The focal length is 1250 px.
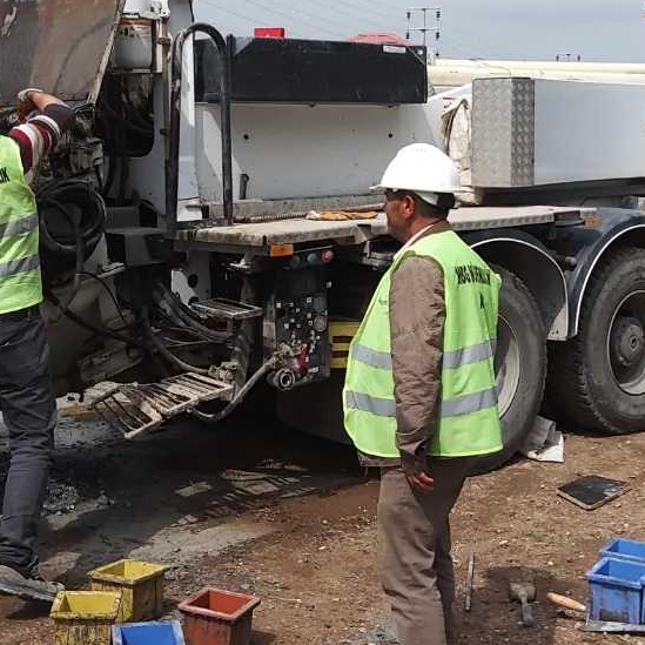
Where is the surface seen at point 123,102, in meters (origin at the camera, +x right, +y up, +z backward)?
(-0.92, 1.02, -5.82)

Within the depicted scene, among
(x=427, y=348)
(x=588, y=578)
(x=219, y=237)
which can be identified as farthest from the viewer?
(x=219, y=237)

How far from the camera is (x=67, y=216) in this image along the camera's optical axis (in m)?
5.44

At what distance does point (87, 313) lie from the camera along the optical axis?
569cm

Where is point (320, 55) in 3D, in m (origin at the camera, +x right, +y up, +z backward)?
(-0.01, 1.32, -6.14)

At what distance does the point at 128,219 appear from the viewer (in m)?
5.85

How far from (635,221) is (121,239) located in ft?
10.2

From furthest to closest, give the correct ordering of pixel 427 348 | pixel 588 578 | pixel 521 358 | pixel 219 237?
pixel 521 358 → pixel 219 237 → pixel 588 578 → pixel 427 348

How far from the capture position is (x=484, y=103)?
23.0ft

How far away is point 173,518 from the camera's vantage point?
19.8 feet

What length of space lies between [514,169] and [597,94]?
1.05 m

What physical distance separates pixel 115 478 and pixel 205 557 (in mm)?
1320

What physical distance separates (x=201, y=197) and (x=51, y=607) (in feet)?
6.55

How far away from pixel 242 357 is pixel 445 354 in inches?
83.6

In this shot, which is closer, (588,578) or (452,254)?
(452,254)

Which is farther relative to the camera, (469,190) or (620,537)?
(469,190)

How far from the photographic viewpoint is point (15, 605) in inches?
195

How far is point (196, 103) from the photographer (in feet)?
18.8

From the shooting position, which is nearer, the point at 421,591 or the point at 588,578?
the point at 421,591

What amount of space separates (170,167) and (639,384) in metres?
3.37

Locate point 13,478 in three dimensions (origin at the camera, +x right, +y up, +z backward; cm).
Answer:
(-118, -59, -492)

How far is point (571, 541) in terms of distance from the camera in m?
5.69

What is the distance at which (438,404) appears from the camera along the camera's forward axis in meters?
3.76
